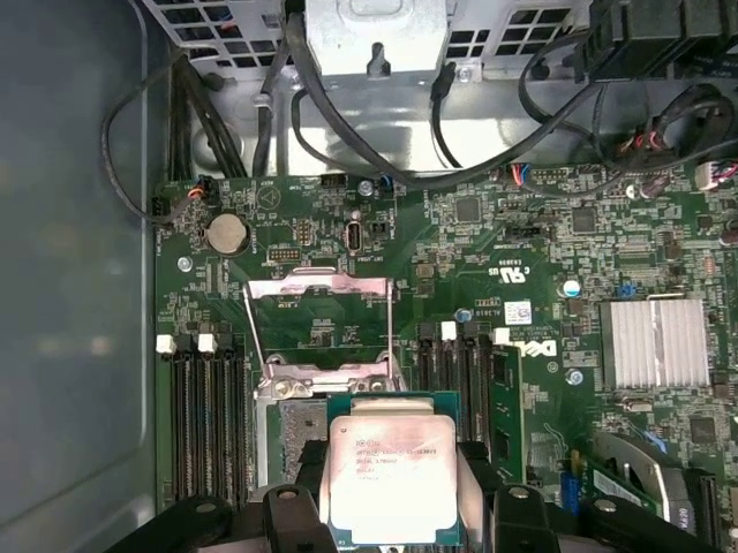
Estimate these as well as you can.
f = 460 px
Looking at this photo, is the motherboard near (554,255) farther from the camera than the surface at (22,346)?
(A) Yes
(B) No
(A)
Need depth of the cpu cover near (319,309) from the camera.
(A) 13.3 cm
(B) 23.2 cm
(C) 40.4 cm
(B)
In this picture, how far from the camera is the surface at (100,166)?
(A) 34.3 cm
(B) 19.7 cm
(B)
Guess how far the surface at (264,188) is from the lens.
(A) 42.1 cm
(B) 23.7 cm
(B)
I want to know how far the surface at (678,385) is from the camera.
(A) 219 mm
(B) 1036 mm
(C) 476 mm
(A)
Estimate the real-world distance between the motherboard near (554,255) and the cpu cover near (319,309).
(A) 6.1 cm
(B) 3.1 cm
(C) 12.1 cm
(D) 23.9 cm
(C)
